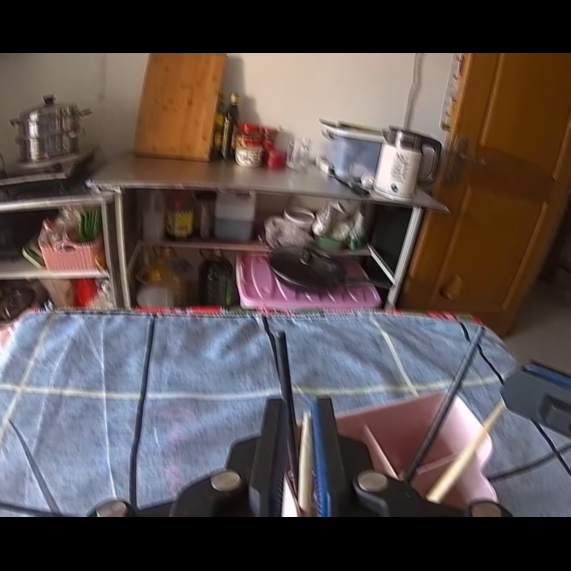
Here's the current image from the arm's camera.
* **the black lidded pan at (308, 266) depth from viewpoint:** 1.37 m
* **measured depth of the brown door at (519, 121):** 1.18 m
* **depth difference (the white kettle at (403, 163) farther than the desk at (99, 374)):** 0.74 m
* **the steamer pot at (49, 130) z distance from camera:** 0.98 m
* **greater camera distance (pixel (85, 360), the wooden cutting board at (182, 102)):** The wooden cutting board at (182, 102)
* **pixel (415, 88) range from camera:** 1.42 m
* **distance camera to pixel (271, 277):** 1.42 m
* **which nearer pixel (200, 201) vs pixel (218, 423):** Pixel (218, 423)
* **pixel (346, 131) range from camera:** 1.27 m
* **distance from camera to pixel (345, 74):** 1.36 m
